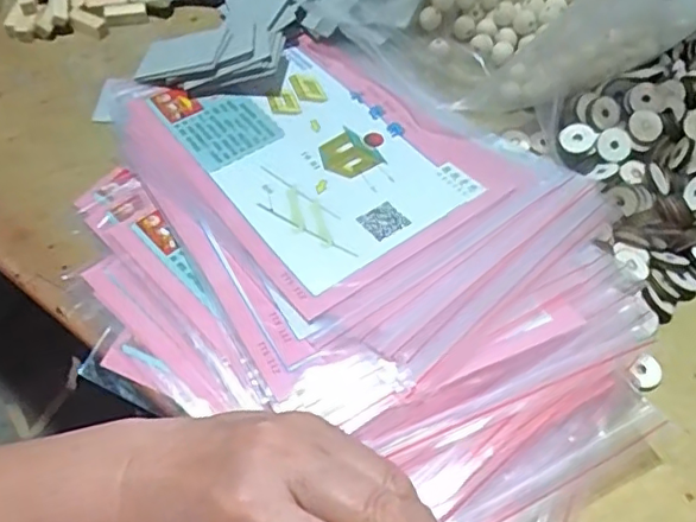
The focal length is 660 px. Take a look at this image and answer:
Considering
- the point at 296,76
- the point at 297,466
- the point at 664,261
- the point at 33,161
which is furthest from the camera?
the point at 296,76

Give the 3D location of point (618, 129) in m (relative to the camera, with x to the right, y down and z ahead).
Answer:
(0.160, -0.078, 0.393)

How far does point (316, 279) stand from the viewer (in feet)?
1.14

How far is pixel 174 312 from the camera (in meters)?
0.35

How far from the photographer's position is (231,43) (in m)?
0.44

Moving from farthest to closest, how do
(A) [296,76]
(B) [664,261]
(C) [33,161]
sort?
(A) [296,76] → (C) [33,161] → (B) [664,261]

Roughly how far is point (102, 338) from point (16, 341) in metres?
0.89

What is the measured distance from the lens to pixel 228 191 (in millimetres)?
394

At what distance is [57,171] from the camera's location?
400mm

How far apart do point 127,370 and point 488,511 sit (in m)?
0.19

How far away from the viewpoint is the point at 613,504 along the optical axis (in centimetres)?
30.0

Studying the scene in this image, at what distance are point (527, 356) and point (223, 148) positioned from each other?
223 mm

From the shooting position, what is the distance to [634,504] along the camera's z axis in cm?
30.1

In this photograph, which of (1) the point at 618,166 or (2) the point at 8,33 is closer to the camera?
(1) the point at 618,166

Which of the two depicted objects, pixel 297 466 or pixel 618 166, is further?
pixel 618 166

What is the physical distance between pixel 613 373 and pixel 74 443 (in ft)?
0.82

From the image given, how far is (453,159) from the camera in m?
0.40

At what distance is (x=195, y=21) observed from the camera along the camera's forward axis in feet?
1.71

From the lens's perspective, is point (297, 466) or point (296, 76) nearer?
point (297, 466)

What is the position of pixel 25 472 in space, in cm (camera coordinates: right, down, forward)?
(-14.4, 9.5, 29.6)

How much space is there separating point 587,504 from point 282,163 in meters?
0.25

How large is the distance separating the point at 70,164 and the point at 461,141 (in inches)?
9.44

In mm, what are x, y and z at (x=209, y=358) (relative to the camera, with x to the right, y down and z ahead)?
(-70, 50, 336)
